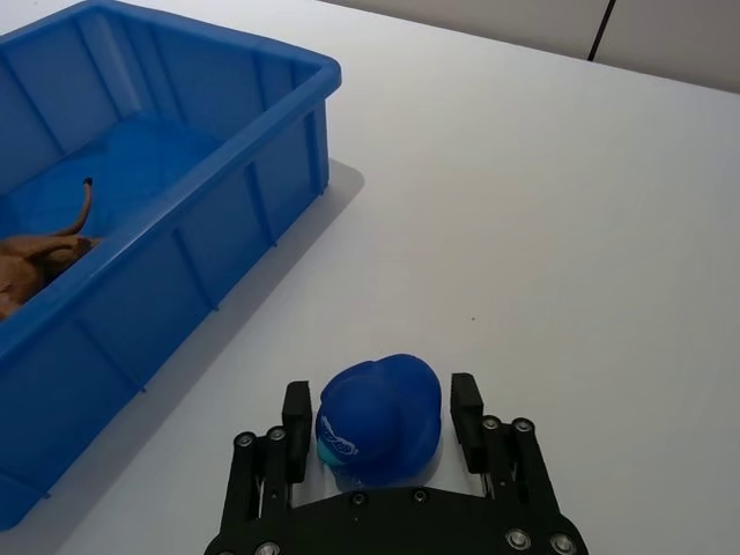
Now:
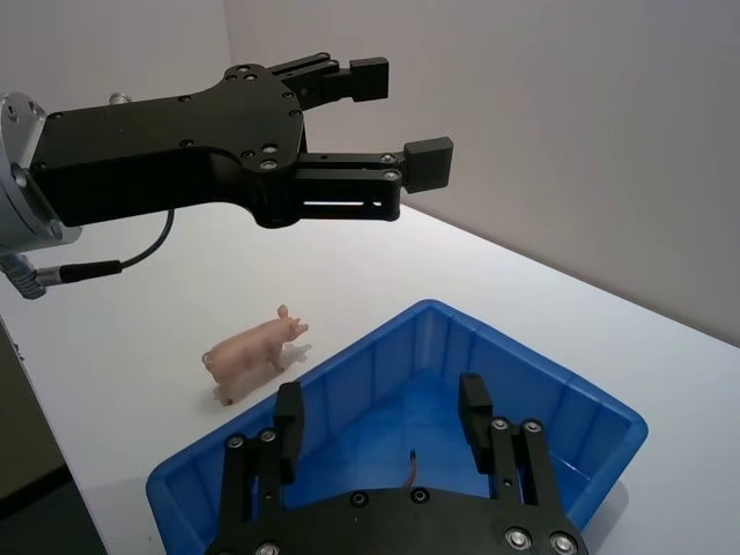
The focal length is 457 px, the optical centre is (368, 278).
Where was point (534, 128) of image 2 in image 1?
out of view
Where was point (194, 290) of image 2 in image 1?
out of view
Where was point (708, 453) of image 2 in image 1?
[452, 130]
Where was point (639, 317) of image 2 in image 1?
[404, 30]
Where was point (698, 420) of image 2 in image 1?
[448, 105]
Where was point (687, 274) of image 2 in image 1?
out of view
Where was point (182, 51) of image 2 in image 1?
out of view
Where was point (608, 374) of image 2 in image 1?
[362, 83]
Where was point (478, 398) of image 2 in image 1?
on the gripper
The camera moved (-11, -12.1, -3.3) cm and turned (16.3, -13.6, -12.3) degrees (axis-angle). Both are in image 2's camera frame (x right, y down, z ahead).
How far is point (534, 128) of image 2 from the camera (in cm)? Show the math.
In image 1: out of view, so can't triangulate
Depth by eye ≈ 49.7 cm
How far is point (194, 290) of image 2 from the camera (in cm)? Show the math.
In image 1: out of view, so can't triangulate
Depth by eye ≈ 51.1 cm
